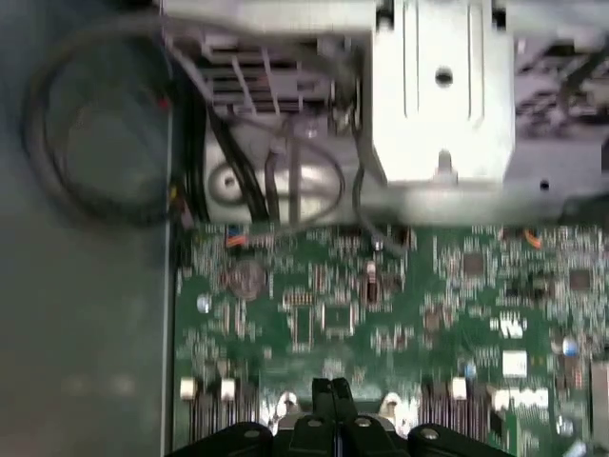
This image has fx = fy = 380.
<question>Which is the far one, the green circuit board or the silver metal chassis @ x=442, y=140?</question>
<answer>The green circuit board</answer>
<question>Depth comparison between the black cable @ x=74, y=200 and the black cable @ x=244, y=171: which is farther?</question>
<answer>The black cable @ x=244, y=171</answer>
